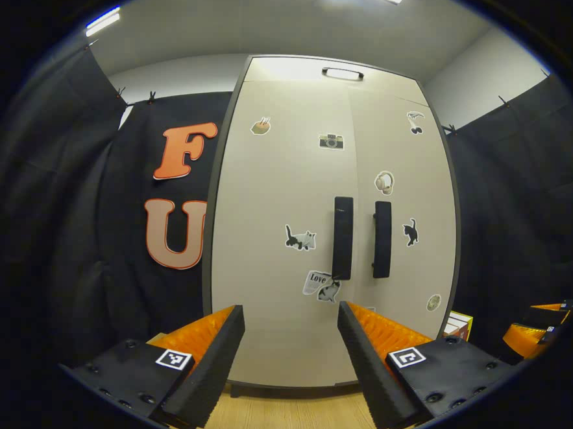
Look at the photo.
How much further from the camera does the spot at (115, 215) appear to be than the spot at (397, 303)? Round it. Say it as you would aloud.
Forty-four centimetres.

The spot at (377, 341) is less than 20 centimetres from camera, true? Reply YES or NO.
YES.

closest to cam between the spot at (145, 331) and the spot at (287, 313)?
The spot at (287, 313).

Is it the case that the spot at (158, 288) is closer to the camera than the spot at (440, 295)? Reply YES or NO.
NO.

